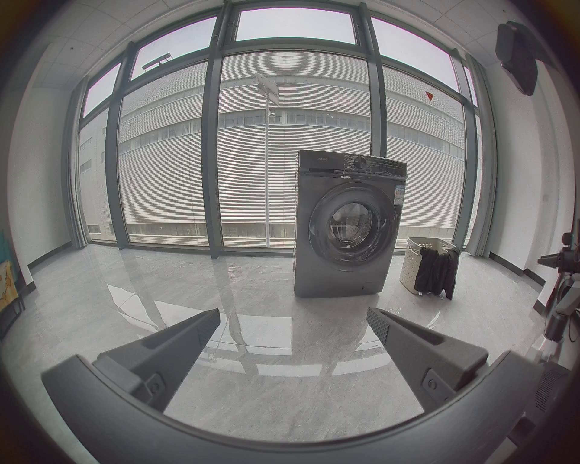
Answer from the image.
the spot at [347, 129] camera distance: 119.0 centimeters
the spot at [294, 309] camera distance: 83.9 centimeters
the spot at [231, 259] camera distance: 139.7 centimeters
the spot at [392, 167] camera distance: 67.4 centimeters
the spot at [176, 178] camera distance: 132.1 centimeters
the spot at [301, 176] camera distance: 70.0 centimeters
